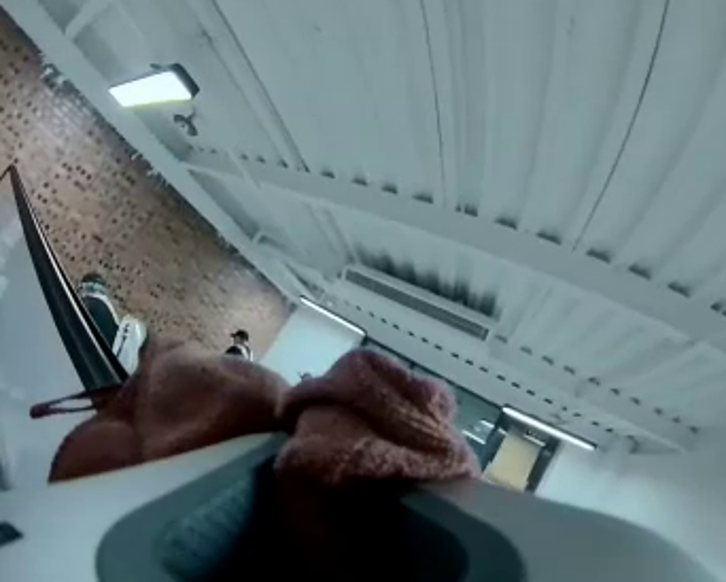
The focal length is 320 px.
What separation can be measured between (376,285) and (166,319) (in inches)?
103.67

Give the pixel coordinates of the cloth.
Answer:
(353, 428)

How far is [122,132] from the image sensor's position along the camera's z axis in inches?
87.67

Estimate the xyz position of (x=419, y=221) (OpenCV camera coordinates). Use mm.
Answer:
(326, -392, 1818)

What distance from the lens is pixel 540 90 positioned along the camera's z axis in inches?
36.90

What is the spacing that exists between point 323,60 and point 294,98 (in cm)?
38.4

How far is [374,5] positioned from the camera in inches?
35.93

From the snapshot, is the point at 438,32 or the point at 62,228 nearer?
the point at 438,32

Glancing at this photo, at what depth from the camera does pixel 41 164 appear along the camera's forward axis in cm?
173.0

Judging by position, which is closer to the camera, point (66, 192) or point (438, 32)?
point (438, 32)

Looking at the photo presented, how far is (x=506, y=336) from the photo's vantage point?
297.4cm

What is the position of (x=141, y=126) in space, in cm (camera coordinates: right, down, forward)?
(-204.4, -156.3, 235.6)

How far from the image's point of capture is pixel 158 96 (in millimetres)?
1375

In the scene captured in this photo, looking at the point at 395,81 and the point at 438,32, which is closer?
the point at 438,32

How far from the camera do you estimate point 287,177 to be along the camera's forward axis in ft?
7.420

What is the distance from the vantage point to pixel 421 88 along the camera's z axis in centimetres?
117.5

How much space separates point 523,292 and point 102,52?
12.648 feet

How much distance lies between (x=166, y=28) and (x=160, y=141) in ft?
4.867
